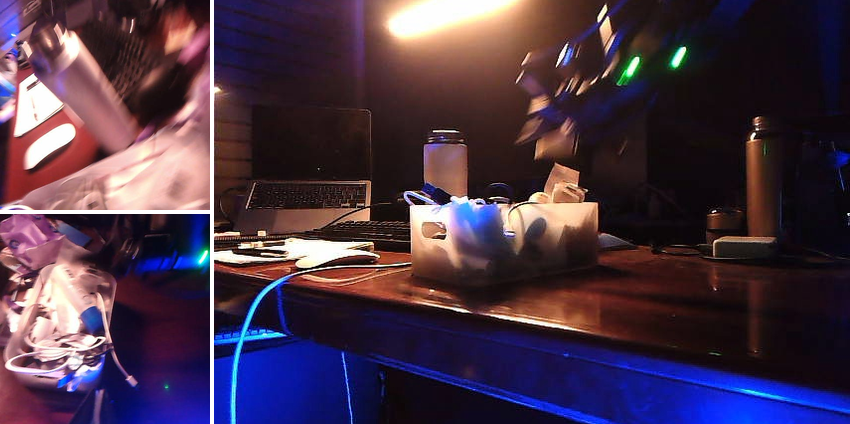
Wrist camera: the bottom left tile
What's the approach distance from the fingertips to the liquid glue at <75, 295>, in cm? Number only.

33.2

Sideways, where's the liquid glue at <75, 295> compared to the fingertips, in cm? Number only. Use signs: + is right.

-8.1

